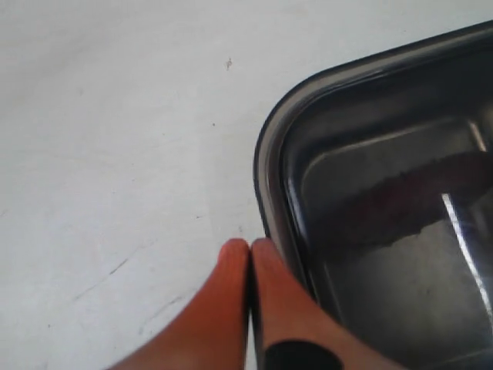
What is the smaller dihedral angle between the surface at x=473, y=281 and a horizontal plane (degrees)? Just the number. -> 1
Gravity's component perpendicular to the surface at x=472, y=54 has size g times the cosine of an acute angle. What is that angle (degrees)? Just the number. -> 77
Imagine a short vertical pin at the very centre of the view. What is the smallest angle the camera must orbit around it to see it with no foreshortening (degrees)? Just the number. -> 80
